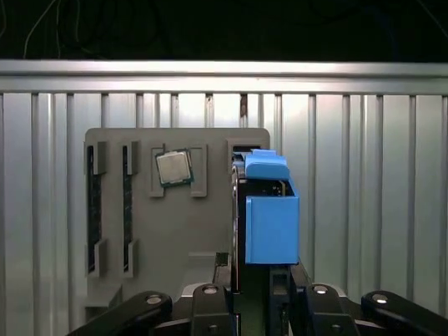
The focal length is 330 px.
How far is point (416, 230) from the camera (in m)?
0.390
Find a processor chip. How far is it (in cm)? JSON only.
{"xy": [175, 170], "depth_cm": 36.0}
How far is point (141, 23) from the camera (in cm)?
116.6
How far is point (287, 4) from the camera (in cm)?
117.4
